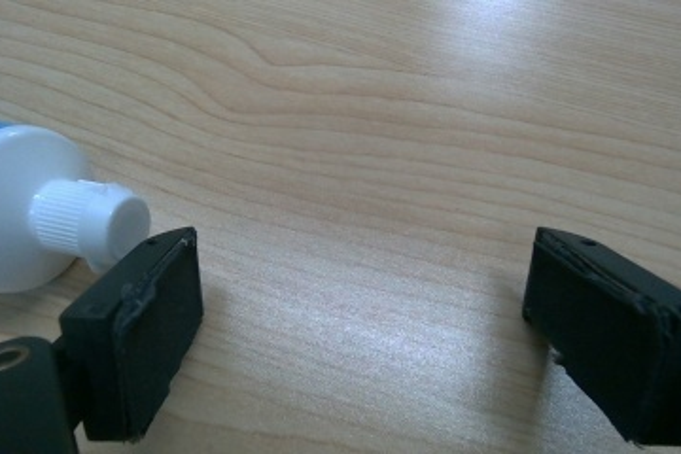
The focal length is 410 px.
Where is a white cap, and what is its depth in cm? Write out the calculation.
Position in the image: (89, 216)
Edges: (39, 195), (139, 243)
Size in the image = √((139 - 39)² + (243 - 195)²) = 111 px
Actual size ≈ 2.3 cm
Distance = focal length × actual size / size in the image = 410 × 2.3 / 111 = 8.5 cm
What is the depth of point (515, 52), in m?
0.15
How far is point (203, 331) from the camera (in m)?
0.10
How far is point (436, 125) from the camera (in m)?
0.13
